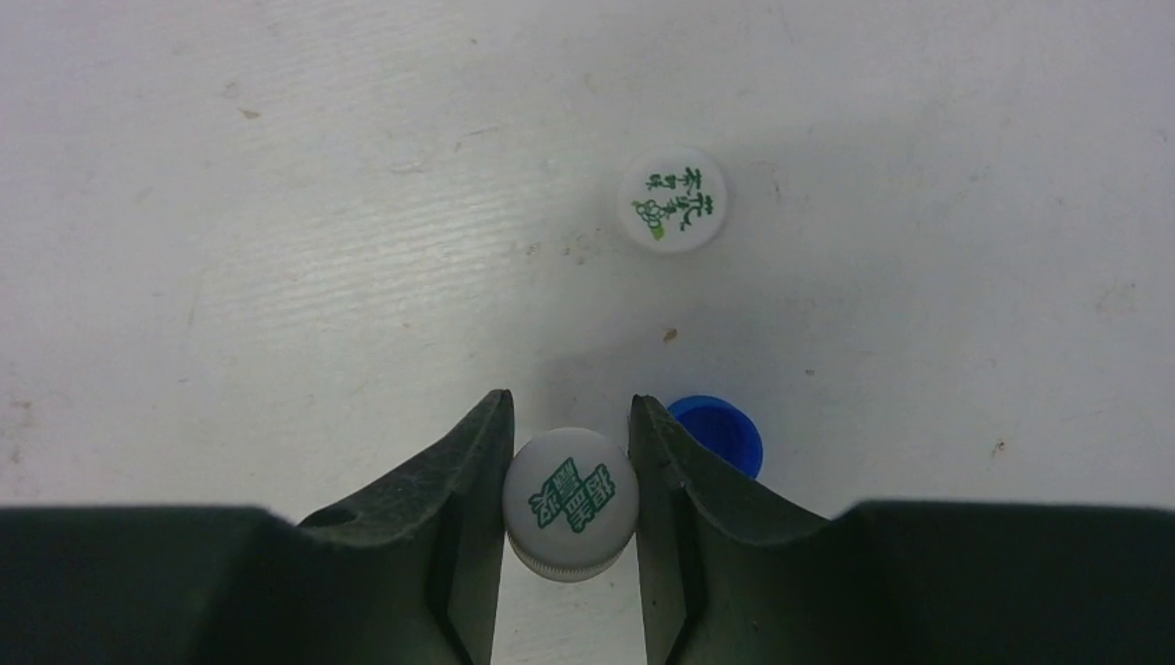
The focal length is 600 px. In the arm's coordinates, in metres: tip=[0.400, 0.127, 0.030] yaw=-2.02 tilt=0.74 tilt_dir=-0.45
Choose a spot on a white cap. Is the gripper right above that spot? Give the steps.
White cap: pixel (568, 491)
Spot straight below the gripper: (570, 405)
Error right in the picture ~ -0.001 m
Error up in the picture ~ -0.008 m
Picture right, in the arm's axes = (cos(yaw), sin(yaw)) = (cos(-2.02), sin(-2.02)) = (-0.434, -0.901)
Picture up, in the arm's axes = (-sin(yaw), cos(yaw)) = (0.901, -0.434)
Move = error right * picture right + error up * picture up = -0.001 * (-0.434, -0.901) + (-0.008) * (0.901, -0.434) = (-0.007, 0.004) m
New position = tip + move = (0.400, 0.127) + (-0.007, 0.004) = (0.393, 0.131) m
Length of the move = sqrt((-0.007)**2 + 0.004**2) = 0.008 m
Lined up (within 0.02 m)? 0.008 < 0.02, so yes
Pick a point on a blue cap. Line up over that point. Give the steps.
Blue cap: pixel (715, 423)
Spot straight below the gripper: (570, 405)
Error right in the picture ~ 0.040 m
Error up in the picture ~ -0.010 m
Picture right, in the arm's axes = (cos(yaw), sin(yaw)) = (cos(-2.02), sin(-2.02)) = (-0.434, -0.901)
Picture up, in the arm's axes = (-sin(yaw), cos(yaw)) = (0.901, -0.434)
Move = error right * picture right + error up * picture up = 0.040 * (-0.434, -0.901) + (-0.010) * (0.901, -0.434) = (-0.026, -0.032) m
New position = tip + move = (0.400, 0.127) + (-0.026, -0.032) = (0.374, 0.095) m
Length of the move = sqrt((-0.026)**2 + (-0.032)**2) = 0.041 m
Lined up already (within 0.02 m)? 0.041 >= 0.02, so no
